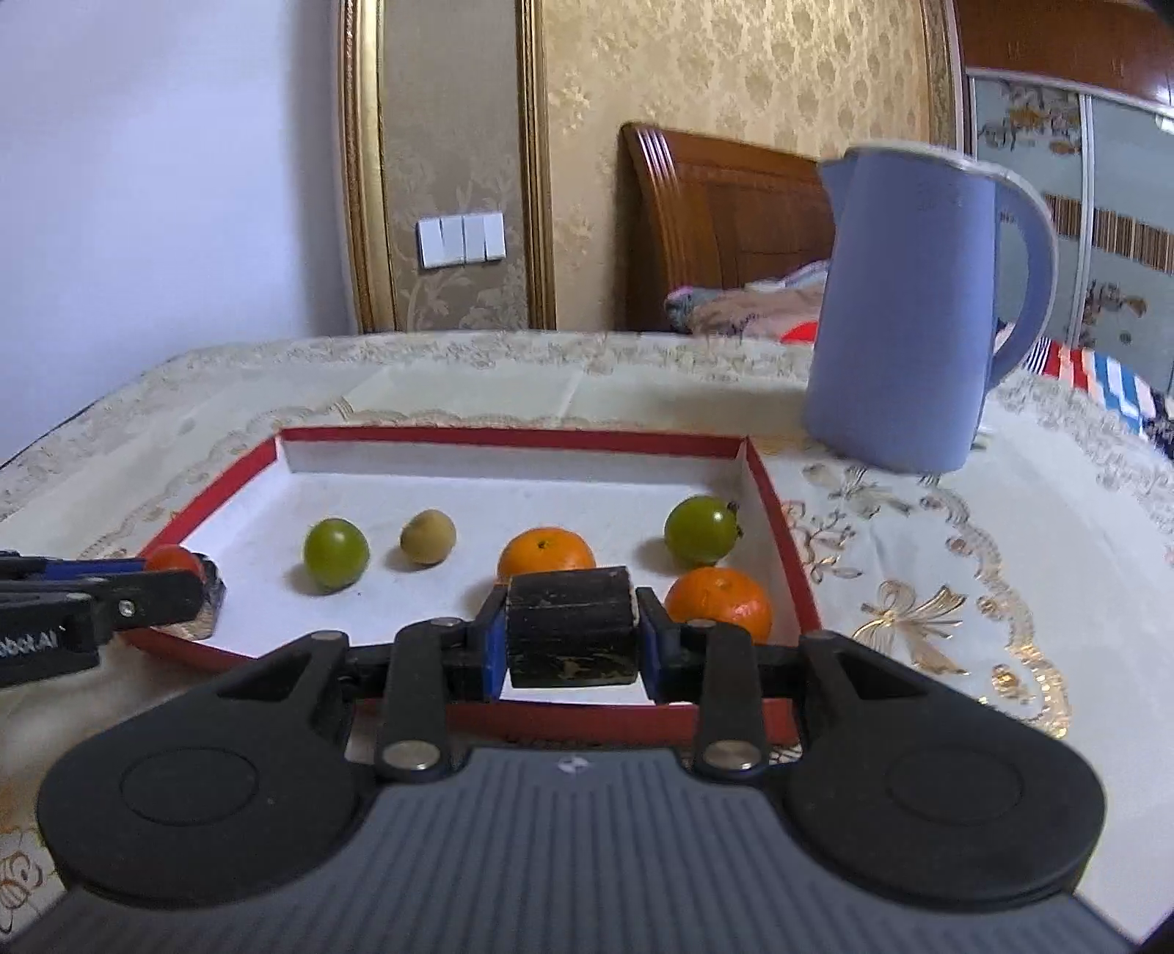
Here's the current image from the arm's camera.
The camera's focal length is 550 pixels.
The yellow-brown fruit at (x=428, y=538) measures 3 cm across.
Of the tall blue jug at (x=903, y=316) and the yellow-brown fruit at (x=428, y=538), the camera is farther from the tall blue jug.
